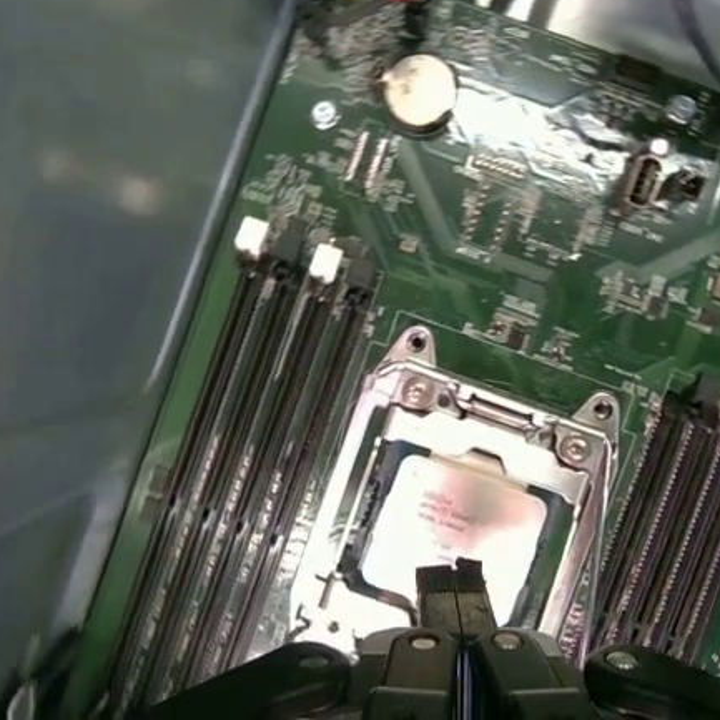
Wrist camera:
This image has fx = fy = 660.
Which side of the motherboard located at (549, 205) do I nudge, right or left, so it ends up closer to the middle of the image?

Right

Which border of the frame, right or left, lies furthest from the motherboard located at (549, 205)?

Left

